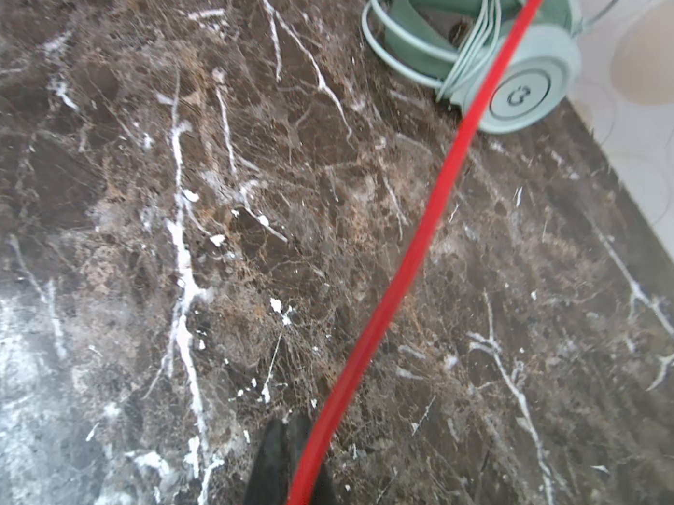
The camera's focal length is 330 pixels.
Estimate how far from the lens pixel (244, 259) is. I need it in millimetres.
Roughly 235 millimetres.

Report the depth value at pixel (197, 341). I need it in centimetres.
20.5 centimetres.

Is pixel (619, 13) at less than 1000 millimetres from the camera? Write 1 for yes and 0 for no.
1

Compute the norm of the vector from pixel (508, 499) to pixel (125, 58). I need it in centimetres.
44.1 centimetres

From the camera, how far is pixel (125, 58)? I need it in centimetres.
24.9 centimetres.

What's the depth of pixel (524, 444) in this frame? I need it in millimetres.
Maybe 281 millimetres.

